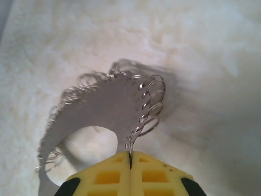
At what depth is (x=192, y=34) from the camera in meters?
0.131

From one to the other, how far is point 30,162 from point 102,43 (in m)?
0.214

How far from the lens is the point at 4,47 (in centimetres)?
45.1

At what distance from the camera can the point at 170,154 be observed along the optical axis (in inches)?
4.87

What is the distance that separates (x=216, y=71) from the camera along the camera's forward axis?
115 mm

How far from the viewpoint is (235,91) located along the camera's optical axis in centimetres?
10.6

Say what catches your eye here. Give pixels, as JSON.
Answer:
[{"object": "keyring", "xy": [101, 110]}]

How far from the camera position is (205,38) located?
124mm

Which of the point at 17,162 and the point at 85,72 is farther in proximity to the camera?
the point at 17,162

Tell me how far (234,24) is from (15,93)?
1.299 feet

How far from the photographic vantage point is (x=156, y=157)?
0.130 m

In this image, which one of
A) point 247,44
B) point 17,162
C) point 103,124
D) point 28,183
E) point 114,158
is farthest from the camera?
point 17,162

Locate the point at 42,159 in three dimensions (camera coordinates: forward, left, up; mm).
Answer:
(222, 123, -83)

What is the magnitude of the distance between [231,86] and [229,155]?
4.5cm

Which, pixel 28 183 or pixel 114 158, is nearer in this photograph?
pixel 114 158

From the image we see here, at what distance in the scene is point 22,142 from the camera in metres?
0.278

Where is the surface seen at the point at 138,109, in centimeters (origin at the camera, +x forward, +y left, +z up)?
(13.9, -0.6, -0.8)

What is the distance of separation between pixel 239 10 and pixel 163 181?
12.6 cm
